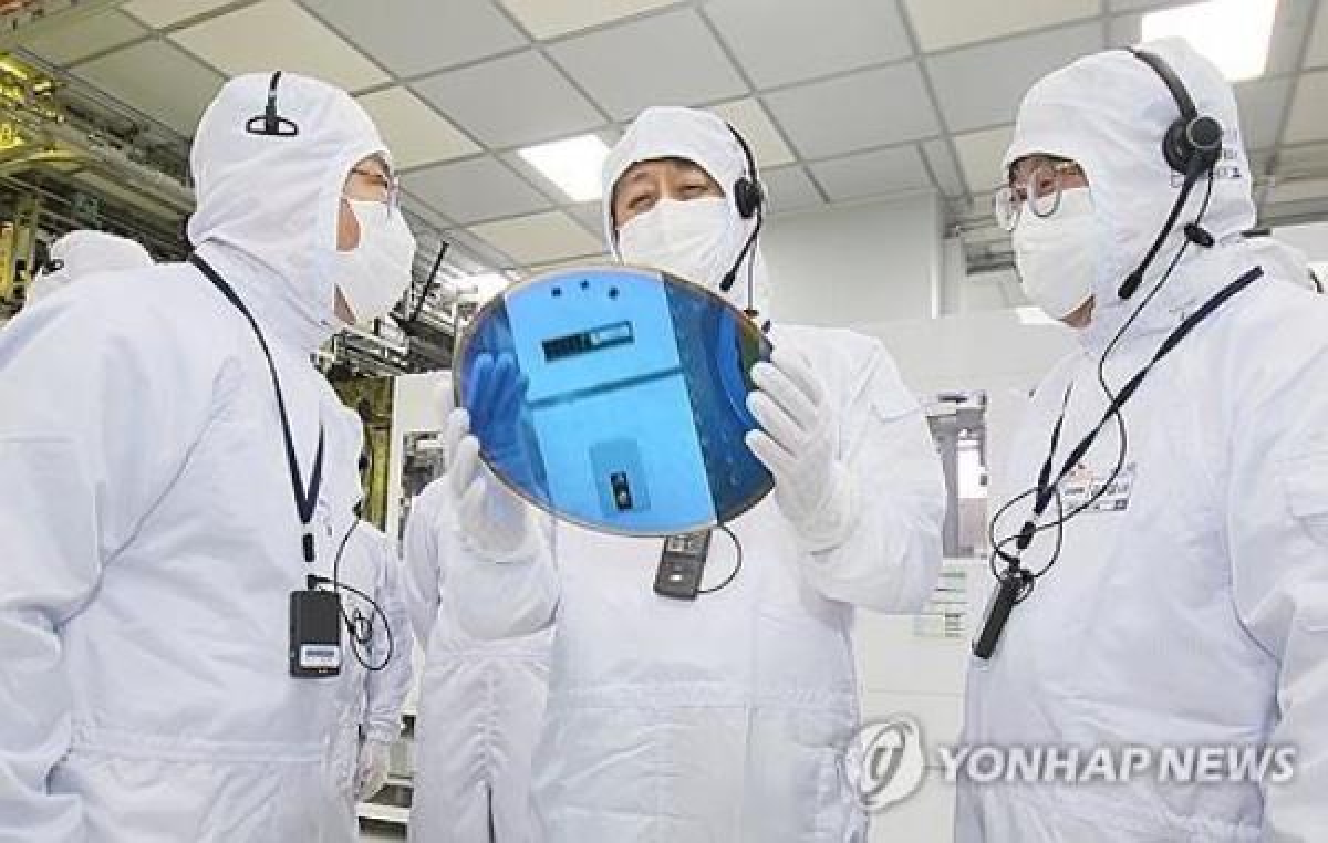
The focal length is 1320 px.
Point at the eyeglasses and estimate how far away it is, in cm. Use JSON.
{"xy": [1032, 193], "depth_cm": 131.1}
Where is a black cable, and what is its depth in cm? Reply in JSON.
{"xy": [1103, 423], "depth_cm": 119.9}
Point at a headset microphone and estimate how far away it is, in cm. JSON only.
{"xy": [1183, 158], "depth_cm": 120.7}
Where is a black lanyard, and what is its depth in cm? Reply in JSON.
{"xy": [1050, 483], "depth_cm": 122.8}
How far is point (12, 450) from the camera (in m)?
1.025
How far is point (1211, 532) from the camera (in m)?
1.072
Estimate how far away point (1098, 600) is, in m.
1.112
